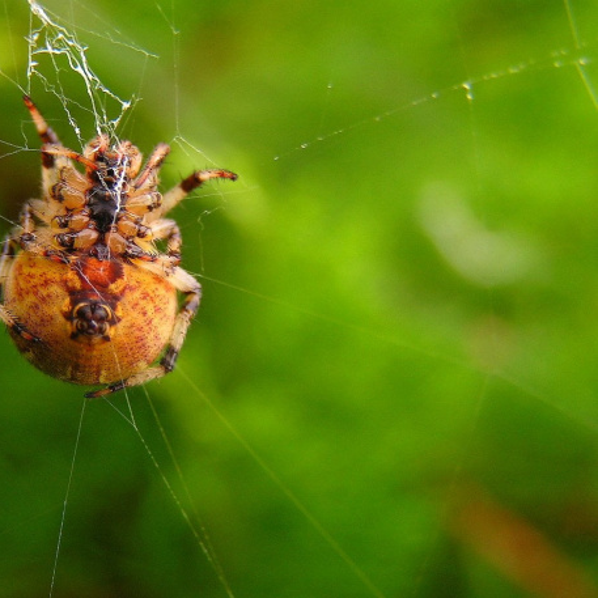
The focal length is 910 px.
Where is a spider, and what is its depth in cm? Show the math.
Location: (98, 266)
Opposite edges: (93, 397), (101, 135)
Size in pixels = √((101 - 93)² + (397 - 135)²) = 262 px
Real size ≈ 1.6 cm
Depth = focal length · real size / size in pixels = 910 · 1.6 / 262 = 5.6 cm
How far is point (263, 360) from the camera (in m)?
0.065
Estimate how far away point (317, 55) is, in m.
0.076
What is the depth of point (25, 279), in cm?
5.3
